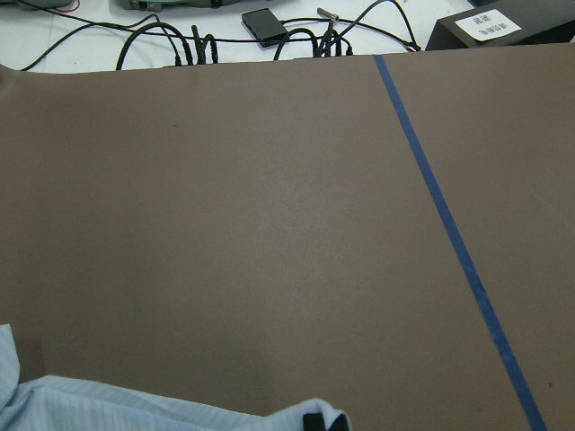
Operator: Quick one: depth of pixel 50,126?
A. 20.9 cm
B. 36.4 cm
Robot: B.
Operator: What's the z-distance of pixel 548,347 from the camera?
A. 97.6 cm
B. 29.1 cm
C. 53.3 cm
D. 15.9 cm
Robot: B.
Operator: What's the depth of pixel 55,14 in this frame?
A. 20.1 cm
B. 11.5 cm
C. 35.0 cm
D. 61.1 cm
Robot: D.
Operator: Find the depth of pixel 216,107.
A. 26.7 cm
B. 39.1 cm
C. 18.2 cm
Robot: B.
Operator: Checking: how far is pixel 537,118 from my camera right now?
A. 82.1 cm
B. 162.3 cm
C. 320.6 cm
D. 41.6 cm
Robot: D.
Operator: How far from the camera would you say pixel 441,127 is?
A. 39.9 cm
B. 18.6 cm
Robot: A.
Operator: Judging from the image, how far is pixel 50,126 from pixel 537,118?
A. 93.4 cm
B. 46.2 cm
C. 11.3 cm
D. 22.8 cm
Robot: B.
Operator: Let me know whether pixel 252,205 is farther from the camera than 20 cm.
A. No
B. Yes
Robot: B.
